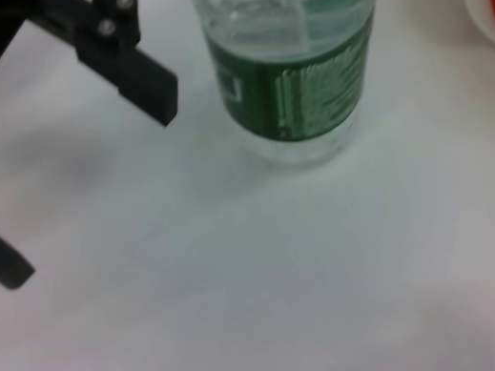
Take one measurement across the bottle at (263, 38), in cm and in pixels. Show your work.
Physical span ≈ 5.3 cm
Opposite edges: (206, 38), (368, 38)
Apparent span = 368 - 206 = 162 px
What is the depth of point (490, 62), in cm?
26.6
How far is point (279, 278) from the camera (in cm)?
22.8
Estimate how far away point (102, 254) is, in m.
0.239
